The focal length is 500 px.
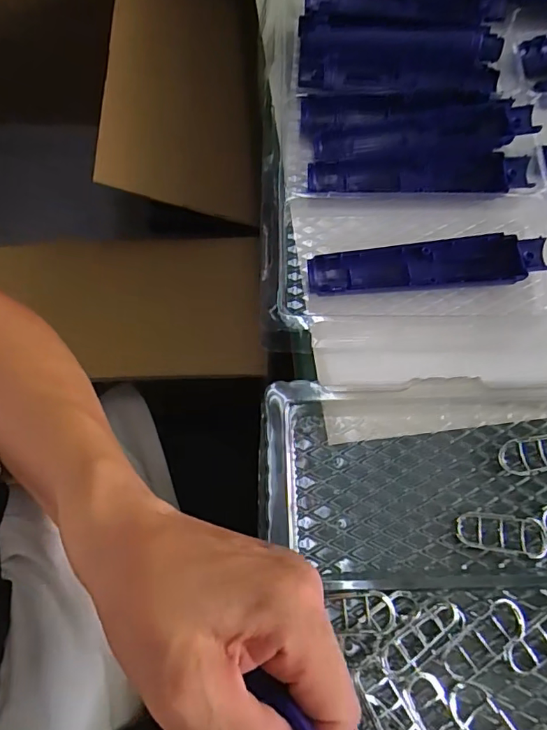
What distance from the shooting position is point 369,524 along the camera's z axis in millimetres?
303

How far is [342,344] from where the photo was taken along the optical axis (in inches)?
13.60

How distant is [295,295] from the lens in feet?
1.18

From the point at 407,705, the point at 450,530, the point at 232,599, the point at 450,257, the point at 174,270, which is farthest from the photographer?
the point at 174,270

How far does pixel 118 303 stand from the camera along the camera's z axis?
0.59m

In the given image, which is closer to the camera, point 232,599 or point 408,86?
point 232,599

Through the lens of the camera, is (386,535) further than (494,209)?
No

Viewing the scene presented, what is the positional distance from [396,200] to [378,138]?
2.31 inches

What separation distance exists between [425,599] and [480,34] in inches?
17.58

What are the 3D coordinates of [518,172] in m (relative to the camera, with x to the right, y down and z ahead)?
(0.187, -0.147, 0.380)

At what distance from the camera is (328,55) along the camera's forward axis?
0.41m

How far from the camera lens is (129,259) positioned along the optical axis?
556 mm

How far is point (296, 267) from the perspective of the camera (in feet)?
1.21

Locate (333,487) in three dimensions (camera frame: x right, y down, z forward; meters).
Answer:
(0.038, 0.076, 0.310)

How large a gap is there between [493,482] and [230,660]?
0.670ft

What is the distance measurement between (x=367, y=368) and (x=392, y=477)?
79 mm

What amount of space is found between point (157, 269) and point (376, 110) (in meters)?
0.29

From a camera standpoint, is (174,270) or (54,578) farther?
(174,270)

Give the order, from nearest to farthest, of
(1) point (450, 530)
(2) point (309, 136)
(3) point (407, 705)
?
(3) point (407, 705)
(1) point (450, 530)
(2) point (309, 136)

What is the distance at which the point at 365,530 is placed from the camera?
30.2 cm

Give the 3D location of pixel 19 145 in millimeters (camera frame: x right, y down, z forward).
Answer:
(-417, -360, 820)

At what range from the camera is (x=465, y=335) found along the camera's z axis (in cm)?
34.5

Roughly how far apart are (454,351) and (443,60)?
0.851 feet
